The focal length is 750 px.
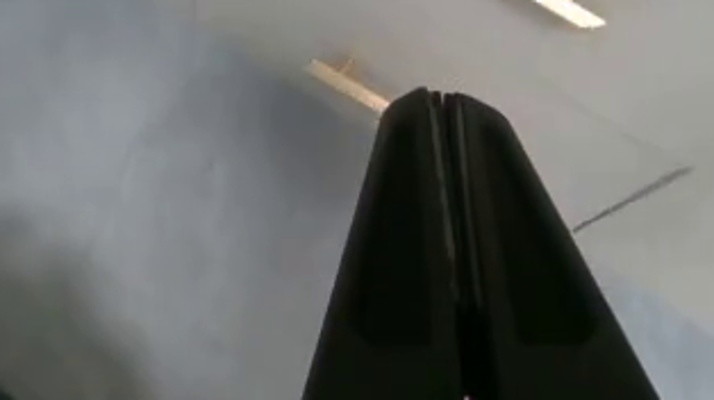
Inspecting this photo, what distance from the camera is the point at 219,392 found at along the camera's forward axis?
2.348 feet

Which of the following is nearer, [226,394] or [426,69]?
[426,69]

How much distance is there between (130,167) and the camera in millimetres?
749

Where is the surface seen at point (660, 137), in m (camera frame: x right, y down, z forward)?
(0.165, -0.034, 0.399)

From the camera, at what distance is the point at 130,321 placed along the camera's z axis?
72.7 cm

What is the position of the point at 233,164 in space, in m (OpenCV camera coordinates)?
(-0.125, -0.036, 0.763)

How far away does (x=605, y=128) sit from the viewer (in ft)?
1.37

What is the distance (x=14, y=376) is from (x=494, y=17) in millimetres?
559

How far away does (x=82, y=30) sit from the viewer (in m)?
0.78

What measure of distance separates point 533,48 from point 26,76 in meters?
0.57

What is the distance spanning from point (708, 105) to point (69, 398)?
596 mm

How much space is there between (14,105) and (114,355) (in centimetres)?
26.7

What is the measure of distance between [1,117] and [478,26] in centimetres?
54.3

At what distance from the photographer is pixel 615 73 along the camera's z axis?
378 mm

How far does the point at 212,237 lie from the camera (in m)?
0.74

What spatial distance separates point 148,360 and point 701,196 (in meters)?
0.52

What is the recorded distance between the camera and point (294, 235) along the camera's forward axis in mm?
752

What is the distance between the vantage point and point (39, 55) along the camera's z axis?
0.77 metres

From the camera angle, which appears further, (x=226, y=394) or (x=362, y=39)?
(x=226, y=394)

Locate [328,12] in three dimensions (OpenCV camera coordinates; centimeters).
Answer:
(-1.8, -11.8, 46.6)
